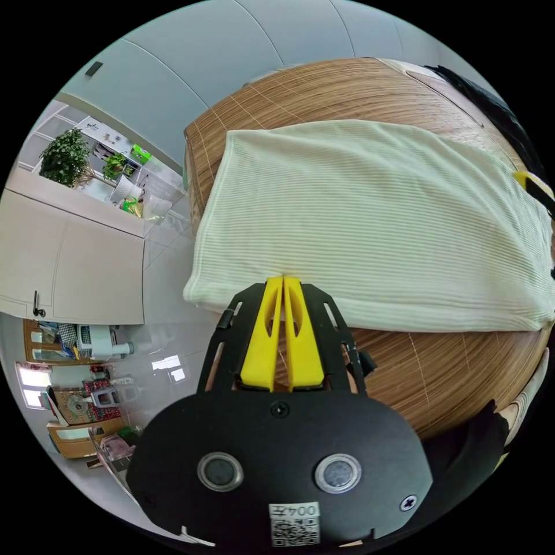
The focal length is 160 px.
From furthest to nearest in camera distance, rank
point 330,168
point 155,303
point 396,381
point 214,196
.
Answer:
point 155,303 → point 214,196 → point 330,168 → point 396,381

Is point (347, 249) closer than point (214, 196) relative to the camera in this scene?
Yes

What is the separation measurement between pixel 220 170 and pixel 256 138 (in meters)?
0.102

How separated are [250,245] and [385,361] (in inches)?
9.74

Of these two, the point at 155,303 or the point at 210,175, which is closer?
the point at 210,175

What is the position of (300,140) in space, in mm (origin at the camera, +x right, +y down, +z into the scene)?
(34, -251, 224)

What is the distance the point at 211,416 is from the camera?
1.65 inches

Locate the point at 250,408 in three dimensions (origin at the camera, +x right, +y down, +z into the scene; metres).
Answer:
(-0.011, 0.044, 0.046)

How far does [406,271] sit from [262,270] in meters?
0.186

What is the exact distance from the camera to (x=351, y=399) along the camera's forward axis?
0.155ft

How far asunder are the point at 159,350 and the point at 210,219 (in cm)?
174.7

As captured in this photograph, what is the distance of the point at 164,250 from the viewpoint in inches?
57.71

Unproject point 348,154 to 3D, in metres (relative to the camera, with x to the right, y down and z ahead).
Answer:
(0.105, -0.198, 0.195)

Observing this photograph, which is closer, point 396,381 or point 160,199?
point 396,381

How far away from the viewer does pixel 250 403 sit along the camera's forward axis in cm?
4.7

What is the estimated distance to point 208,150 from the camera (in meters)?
0.335

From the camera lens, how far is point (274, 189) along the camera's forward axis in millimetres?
237

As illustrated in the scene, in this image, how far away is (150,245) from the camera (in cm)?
159.6

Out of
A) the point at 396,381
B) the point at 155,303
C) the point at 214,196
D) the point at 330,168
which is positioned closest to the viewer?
the point at 396,381

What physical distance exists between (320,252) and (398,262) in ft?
0.329

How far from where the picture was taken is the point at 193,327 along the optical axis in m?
1.196

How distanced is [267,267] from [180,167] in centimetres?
160.6

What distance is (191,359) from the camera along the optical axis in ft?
3.847
